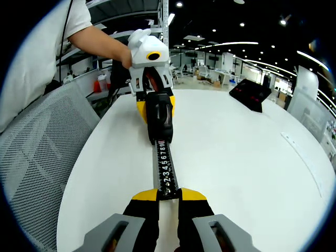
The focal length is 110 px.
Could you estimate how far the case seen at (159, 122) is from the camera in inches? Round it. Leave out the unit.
7
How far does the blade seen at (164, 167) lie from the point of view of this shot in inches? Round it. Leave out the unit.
6
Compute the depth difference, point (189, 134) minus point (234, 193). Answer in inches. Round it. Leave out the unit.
4
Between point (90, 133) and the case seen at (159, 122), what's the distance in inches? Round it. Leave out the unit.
9
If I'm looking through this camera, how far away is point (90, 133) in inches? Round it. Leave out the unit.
10
